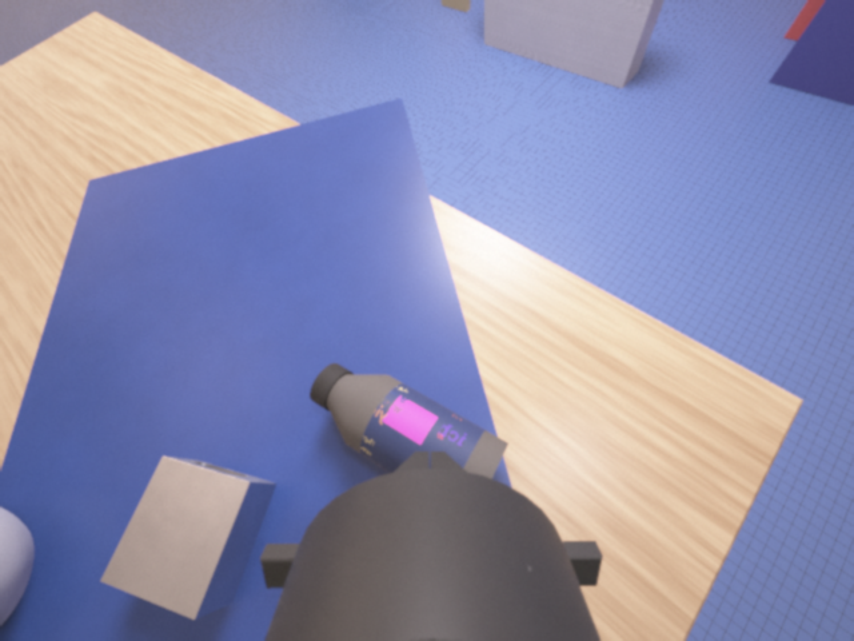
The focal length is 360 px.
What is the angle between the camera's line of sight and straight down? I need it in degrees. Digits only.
27
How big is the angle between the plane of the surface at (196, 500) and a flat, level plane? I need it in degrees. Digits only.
0
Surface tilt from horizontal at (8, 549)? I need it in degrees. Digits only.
76
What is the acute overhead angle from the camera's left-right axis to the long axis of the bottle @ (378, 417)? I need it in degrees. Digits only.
31
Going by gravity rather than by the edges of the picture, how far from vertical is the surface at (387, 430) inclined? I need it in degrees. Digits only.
77
